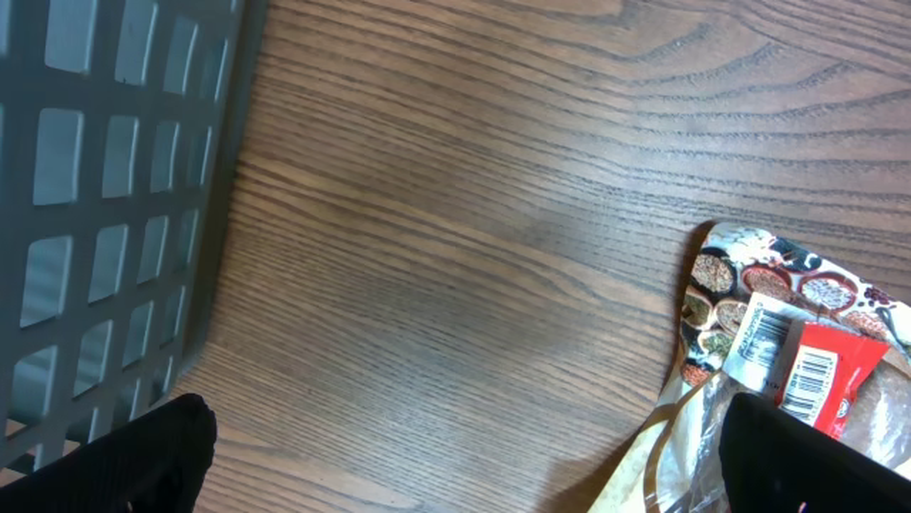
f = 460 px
lateral gap from the gripper to the grey plastic basket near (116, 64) (mm; use signs: + is left) = 99
wrist cam up-down from the gripper's centerline to the grey plastic basket (mm; count up as positive) = 64
